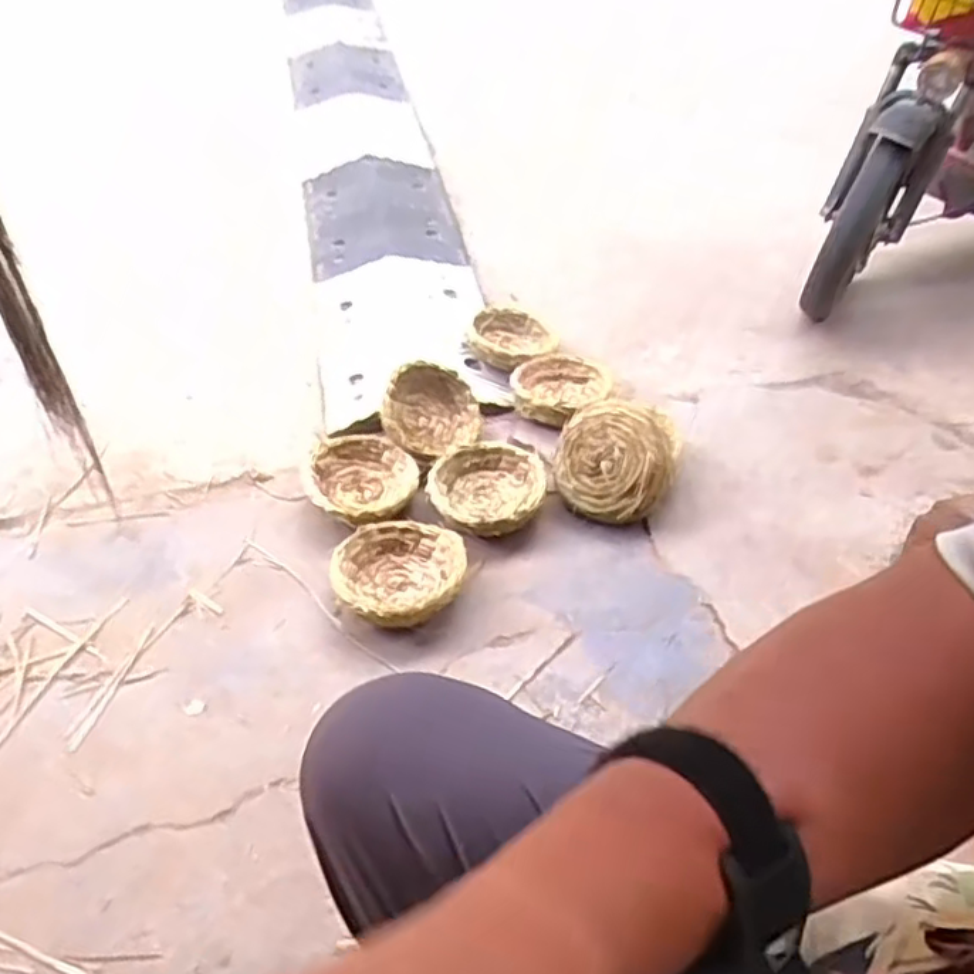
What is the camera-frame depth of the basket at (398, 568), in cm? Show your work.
Edge pixels: (329, 572), (467, 572)
Physical size across the line of sight ≈ 18.9 cm
Size in the image = 467 − 329 = 138 px
Focal length ≈ 850 px
Distance from the camera = focal length × physical size / size in the image = 850 × 18.9 / 138 = 116.4 cm
